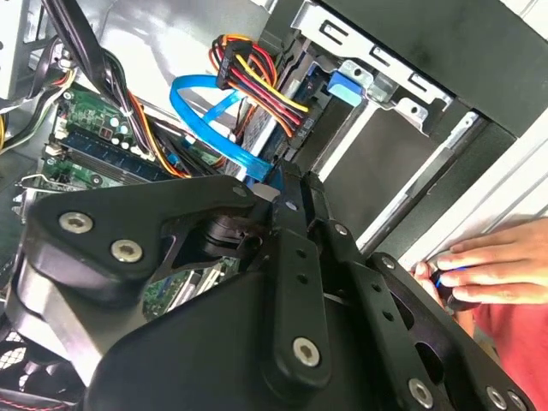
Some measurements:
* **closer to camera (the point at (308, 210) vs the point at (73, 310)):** the point at (73, 310)
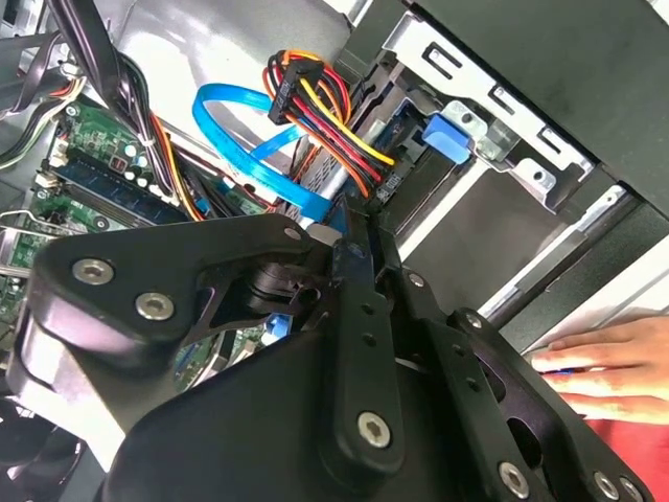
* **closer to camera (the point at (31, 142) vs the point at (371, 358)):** the point at (371, 358)
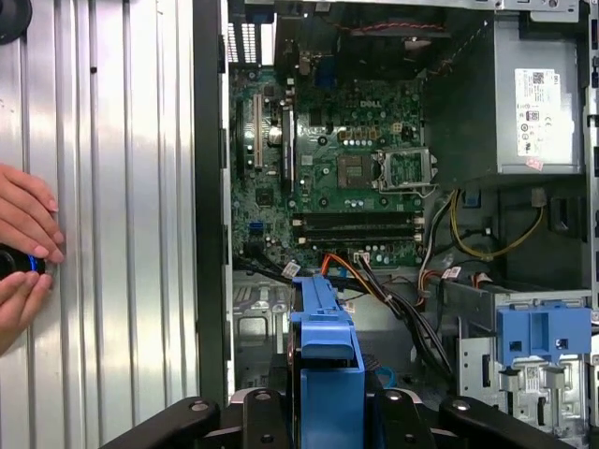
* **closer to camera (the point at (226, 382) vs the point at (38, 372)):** the point at (226, 382)
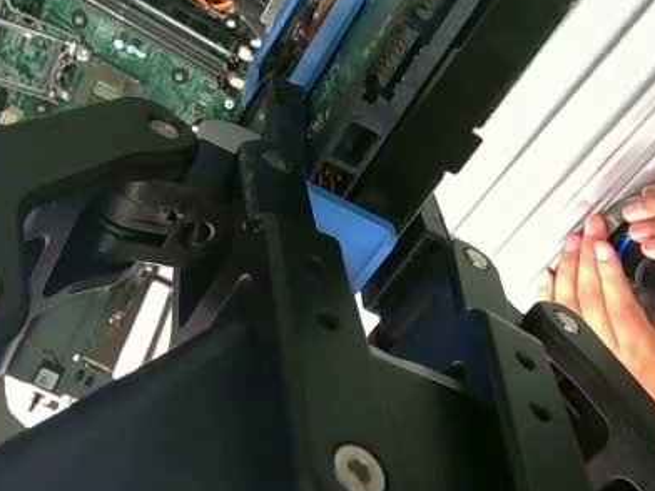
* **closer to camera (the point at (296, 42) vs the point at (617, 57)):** the point at (296, 42)
